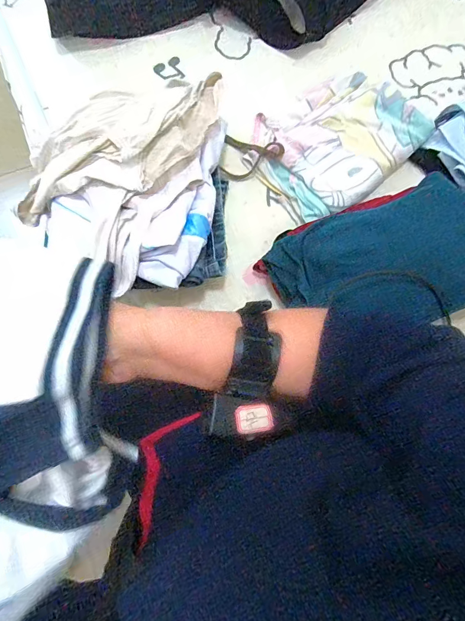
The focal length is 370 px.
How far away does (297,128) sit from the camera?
0.584 m

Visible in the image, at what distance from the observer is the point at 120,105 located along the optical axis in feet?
1.530

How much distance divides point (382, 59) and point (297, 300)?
0.481 metres

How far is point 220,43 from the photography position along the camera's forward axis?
64.9 centimetres

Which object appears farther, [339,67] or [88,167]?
[339,67]

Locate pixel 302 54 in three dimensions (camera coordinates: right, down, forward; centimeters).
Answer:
(12.3, -44.8, 65.3)

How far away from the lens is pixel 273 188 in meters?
0.577

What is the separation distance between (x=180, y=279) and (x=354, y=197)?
297 mm

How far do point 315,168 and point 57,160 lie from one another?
0.356 meters

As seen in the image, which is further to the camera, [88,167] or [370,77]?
[370,77]

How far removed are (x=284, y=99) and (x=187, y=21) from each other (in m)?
0.235

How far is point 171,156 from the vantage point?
45.3 cm

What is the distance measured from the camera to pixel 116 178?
44.7 cm

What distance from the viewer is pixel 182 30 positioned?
0.651m

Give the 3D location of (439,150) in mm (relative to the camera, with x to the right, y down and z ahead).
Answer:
(309, -238, 555)

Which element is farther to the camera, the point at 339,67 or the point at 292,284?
the point at 339,67

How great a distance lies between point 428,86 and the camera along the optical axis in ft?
2.087

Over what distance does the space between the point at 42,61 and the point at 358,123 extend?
542mm

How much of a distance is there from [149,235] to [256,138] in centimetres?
28.7

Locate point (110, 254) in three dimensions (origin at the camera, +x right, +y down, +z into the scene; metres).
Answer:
(-0.151, -0.069, 0.460)

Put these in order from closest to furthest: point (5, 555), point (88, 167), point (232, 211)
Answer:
point (5, 555), point (88, 167), point (232, 211)

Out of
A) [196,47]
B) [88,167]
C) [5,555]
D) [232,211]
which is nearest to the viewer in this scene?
[5,555]

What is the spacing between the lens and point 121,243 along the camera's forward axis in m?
0.460
